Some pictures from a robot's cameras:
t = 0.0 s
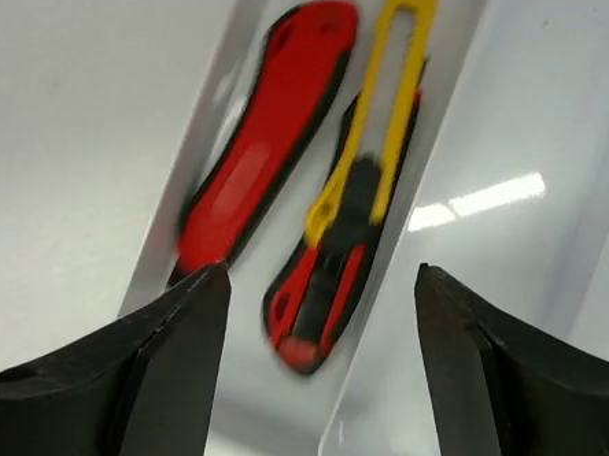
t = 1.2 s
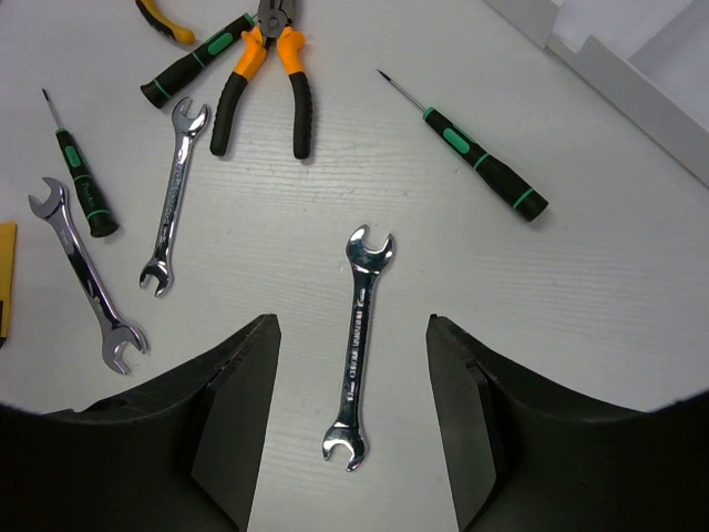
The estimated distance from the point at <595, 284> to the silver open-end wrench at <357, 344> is 15 cm.
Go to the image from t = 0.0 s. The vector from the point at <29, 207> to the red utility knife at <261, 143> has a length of 13 cm.
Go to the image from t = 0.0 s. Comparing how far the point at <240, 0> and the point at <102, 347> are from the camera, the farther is the point at <240, 0>.
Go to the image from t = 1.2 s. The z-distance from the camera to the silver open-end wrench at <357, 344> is 28 cm.
